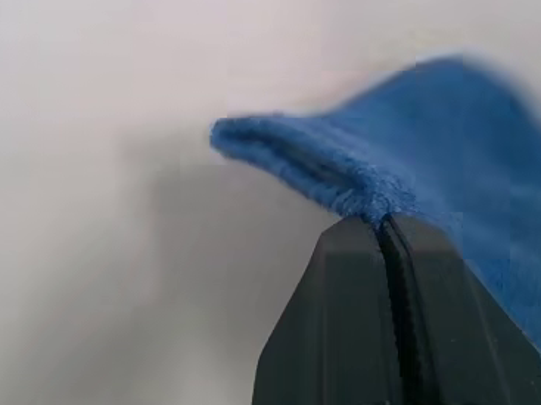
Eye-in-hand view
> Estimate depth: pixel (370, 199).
Approx. 0.098 m.
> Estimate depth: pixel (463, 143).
Approx. 0.192 m.
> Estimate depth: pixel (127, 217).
Approx. 0.162 m.
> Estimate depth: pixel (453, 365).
Approx. 0.061 m.
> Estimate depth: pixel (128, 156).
Approx. 0.175 m.
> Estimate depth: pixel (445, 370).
Approx. 0.060 m.
